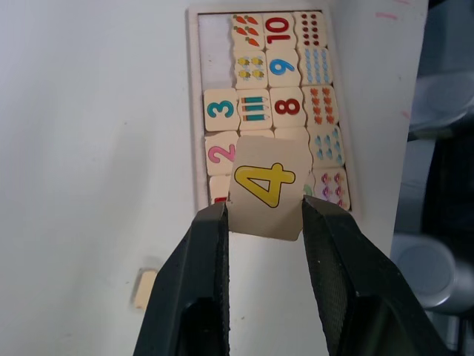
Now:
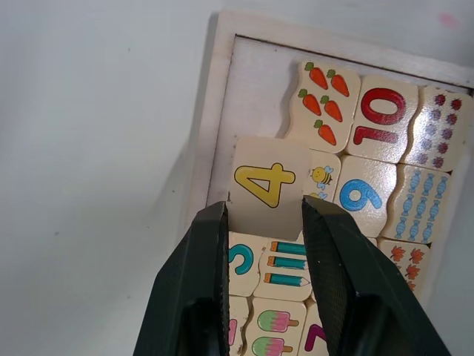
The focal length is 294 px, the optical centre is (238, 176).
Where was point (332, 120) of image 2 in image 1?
[254, 35]
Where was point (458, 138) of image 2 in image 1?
[321, 30]
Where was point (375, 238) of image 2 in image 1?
[298, 85]
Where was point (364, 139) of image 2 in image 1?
[273, 40]
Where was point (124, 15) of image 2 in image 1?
[148, 18]
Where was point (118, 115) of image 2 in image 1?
[152, 57]
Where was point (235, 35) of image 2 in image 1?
[197, 14]
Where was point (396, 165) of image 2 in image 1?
[294, 48]
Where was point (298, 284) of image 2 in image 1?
[264, 116]
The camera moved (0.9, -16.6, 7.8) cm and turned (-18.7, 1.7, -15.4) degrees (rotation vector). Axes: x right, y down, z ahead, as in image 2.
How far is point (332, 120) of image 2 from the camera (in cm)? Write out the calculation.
Same point in image 1: (254, 35)
Lens distortion: small
With the camera's turn undone = (254, 35) rotated by (18.7, -1.7, 15.4) degrees = (309, -97)
Disparity in y = -97 - 120 = -217 px
Pixels from centre = -97 - 176 = -273 px
Depth = (focal length × move down - pixels from centre × move ahead) / disparity = (294 × (-16.6) - (-273) × 7.8) / (-217) = (-4880.4 - (-2129.4)) / (-217) = -2751 / (-217) = 12.7 cm
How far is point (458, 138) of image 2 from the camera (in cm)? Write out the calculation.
Same point in image 1: (321, 30)
Lens distortion: small
With the camera's turn undone = (321, 30) rotated by (18.7, -1.7, 15.4) degrees = (389, -78)
Disparity in y = -78 - 138 = -216 px
Pixels from centre = -78 - 176 = -254 px
Depth = (focal length × move down - pixels from centre × move ahead) / disparity = (294 × (-16.6) - (-254) × 7.8) / (-216) = (-4880.4 - (-1981.2)) / (-216) = -2899.2 / (-216) = 13.4 cm
